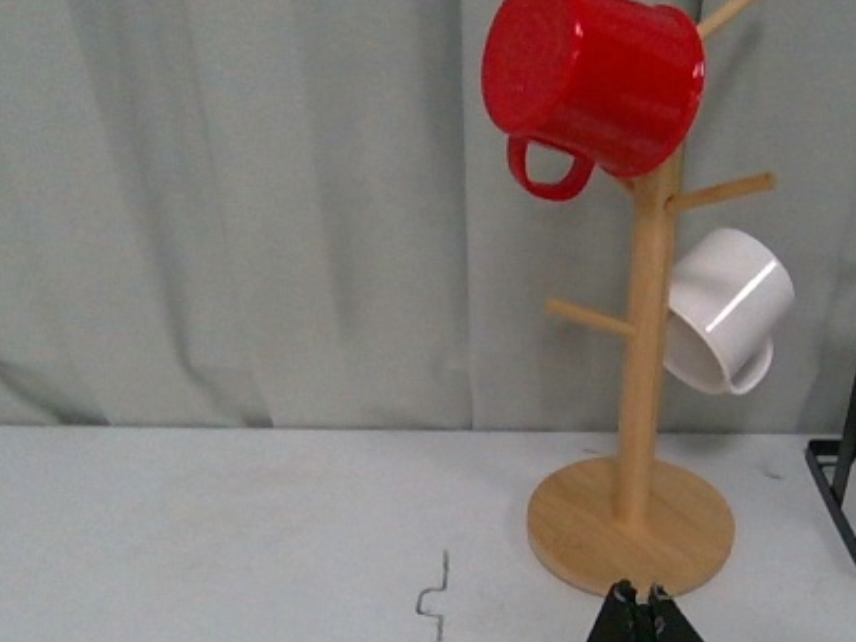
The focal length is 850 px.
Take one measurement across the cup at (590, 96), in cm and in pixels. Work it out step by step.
Actual size ≈ 9.0 cm
Opposite edges: (481, 61), (687, 127)
Size in the image = √((687 - 481)² + (127 - 61)²) = 216 px
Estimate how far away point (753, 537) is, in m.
0.520
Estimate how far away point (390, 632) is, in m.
0.452
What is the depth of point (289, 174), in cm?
47.4
